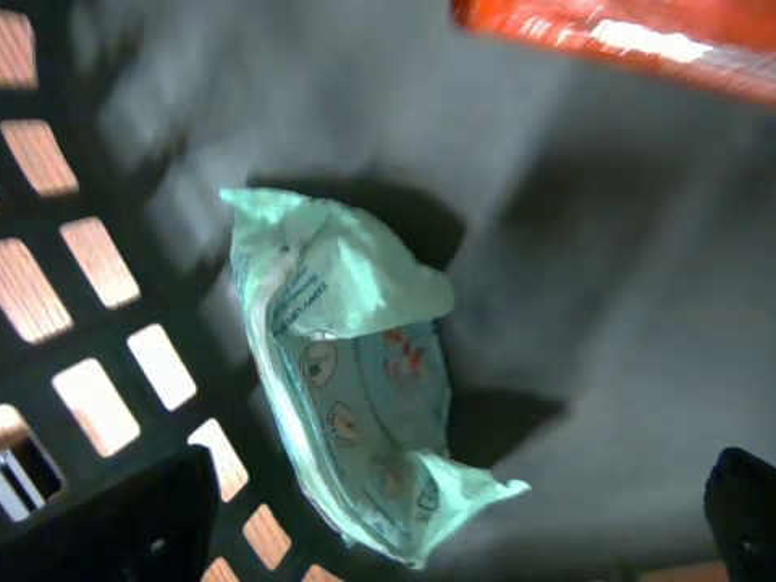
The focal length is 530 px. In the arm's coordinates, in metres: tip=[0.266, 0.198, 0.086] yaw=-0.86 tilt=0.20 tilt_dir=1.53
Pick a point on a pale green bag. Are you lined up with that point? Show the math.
Pale green bag: at (341, 298)
Where the gripper would land: (489, 330)
Gap right in the image ~ -0.032 m
Gap up in the image ~ 0.021 m
Image right, in the arm's axes = (cos(yaw), sin(yaw)) = (cos(-0.86), sin(-0.86)) = (0.652, -0.758)
Image up, in the arm's axes = (-sin(yaw), cos(yaw)) = (0.758, 0.652)
Move = gap right * image right + gap up * image up = -0.032 * (0.652, -0.758) + 0.021 * (0.758, 0.652) = (-0.005, 0.038) m
Target = tip + move = (0.266, 0.198) + (-0.005, 0.038) = (0.261, 0.236) m
Length of the move = sqrt((-0.005)**2 + 0.038**2) = 0.038 m
Lined up (within 0.02 m)? 0.038 >= 0.02, so no
